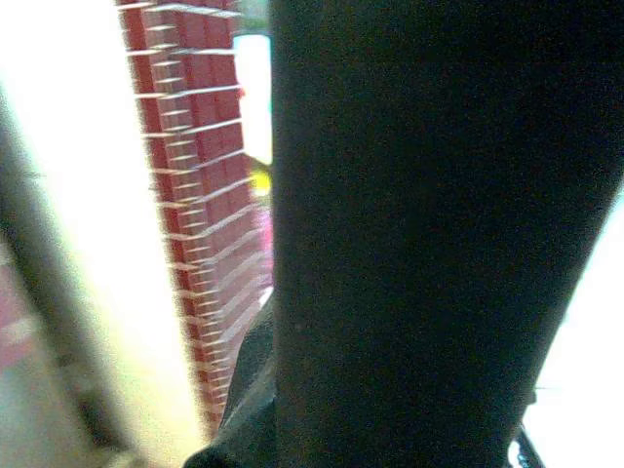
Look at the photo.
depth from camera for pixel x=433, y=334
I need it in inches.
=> Somewhere near 2.7 in.
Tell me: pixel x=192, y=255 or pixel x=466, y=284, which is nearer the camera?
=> I'd say pixel x=466, y=284.
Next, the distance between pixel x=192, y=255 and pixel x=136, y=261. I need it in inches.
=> Around 6.2 in, point to point.
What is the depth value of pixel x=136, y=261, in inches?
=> Looks like 26.8 in.
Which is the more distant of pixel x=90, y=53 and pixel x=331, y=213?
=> Pixel x=90, y=53 is deeper.
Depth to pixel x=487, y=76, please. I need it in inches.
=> Somewhere near 2.3 in.
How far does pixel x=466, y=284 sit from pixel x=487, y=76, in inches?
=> approx 1.3 in
